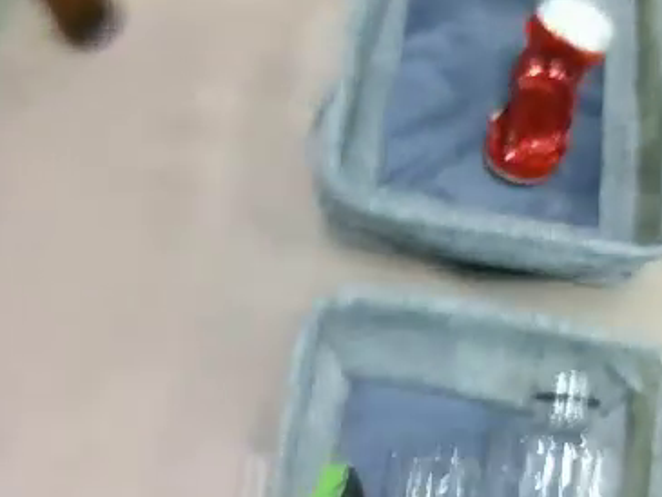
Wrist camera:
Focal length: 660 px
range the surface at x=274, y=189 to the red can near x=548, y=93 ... 7.6 inches
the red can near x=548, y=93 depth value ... 15.1 inches
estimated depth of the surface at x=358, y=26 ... 15.6 inches
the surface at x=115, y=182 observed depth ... 17.9 inches
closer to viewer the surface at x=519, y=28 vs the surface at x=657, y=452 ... the surface at x=657, y=452
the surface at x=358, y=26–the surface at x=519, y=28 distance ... 6.1 inches
